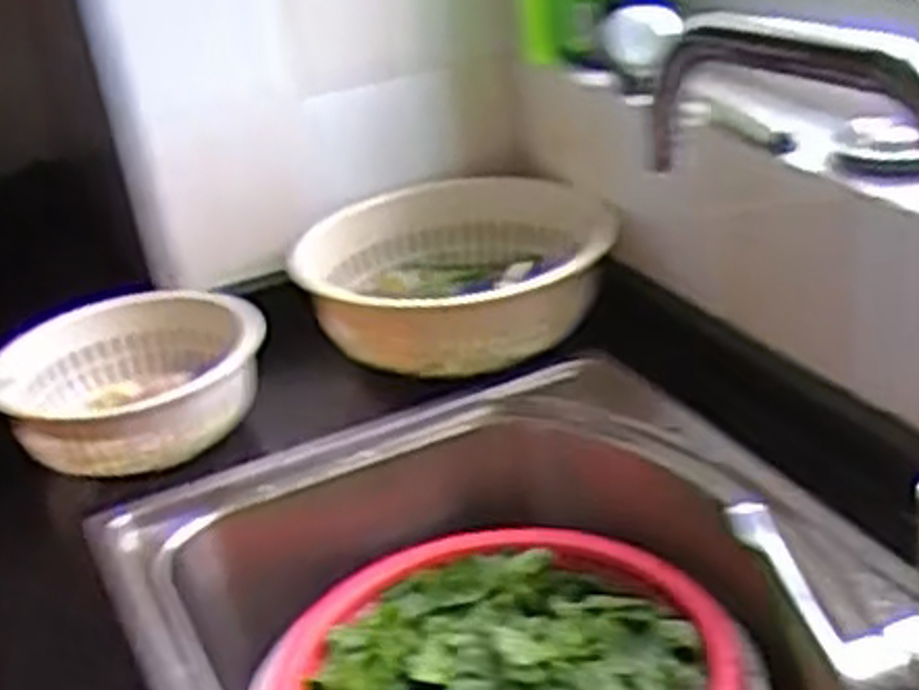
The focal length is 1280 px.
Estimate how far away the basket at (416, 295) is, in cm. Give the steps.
Endpoints: (286, 271), (600, 271)
Actual size ≈ 28.8 cm
Size in pixels = 600 - 286 = 314 px
Distance from the camera = focal length * actual size / size in pixels = 1280 * 28.8 / 314 = 117.4 cm
